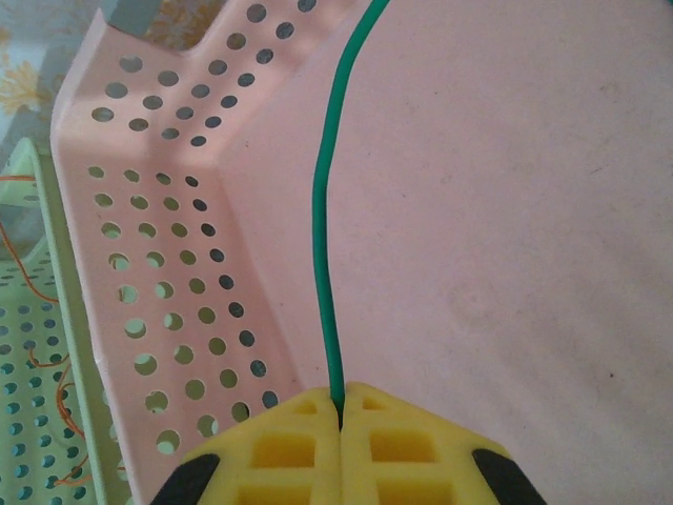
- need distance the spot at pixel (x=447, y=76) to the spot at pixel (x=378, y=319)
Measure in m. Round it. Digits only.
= 0.10
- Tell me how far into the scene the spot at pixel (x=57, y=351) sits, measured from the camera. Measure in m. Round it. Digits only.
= 0.33
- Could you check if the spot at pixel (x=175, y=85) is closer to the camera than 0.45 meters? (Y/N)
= Y
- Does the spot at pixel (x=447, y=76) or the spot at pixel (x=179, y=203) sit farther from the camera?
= spot at pixel (x=179, y=203)
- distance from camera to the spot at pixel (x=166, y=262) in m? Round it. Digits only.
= 0.19
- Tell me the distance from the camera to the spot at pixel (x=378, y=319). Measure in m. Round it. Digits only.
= 0.17
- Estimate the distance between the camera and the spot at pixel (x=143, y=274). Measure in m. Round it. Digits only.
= 0.18
